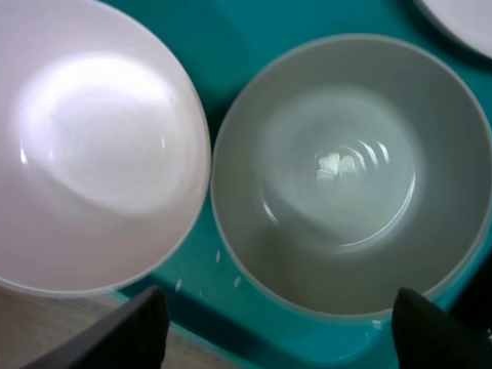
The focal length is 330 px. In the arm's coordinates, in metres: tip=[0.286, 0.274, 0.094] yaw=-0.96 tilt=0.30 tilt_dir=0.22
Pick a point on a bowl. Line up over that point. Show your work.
Bowl: pixel (354, 185)
Spot straight below the gripper: (261, 227)
Gap right in the picture ≈ 0.052 m
Gap up in the picture ≈ 0.020 m
Picture right, in the arm's axes = (cos(yaw), sin(yaw)) = (cos(-0.96), sin(-0.96)) = (0.574, -0.819)
Picture up, in the arm's axes = (-sin(yaw), cos(yaw)) = (0.819, 0.574)
Move = gap right × picture right + gap up × picture up = 0.052 × (0.574, -0.819) + 0.020 × (0.819, 0.574) = (0.046, -0.031) m
Target = tip + move = (0.286, 0.274) + (0.046, -0.031) = (0.332, 0.243) m
Distance to move = √(0.046² + (-0.031)²) = 0.055 m
Lined up to begin with (within 0.02 m)? 0.055 ≥ 0.02, so no
